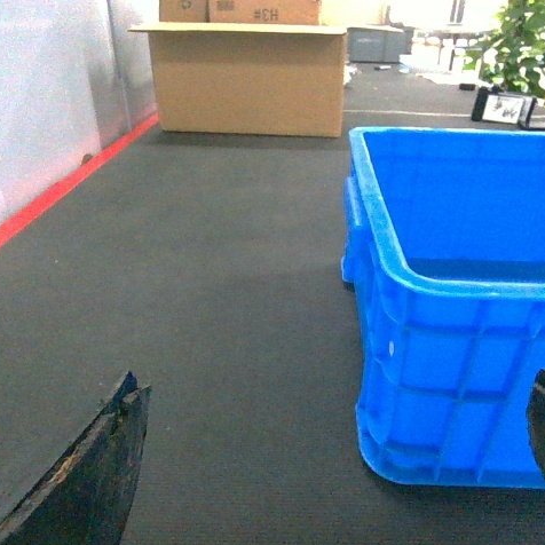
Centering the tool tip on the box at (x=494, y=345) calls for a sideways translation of 9.9 cm right.
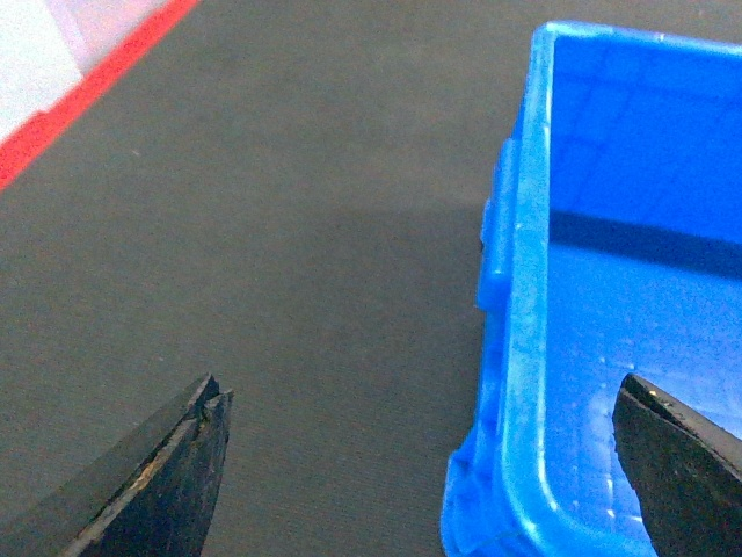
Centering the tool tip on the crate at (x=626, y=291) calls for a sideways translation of 19.9 cm right.
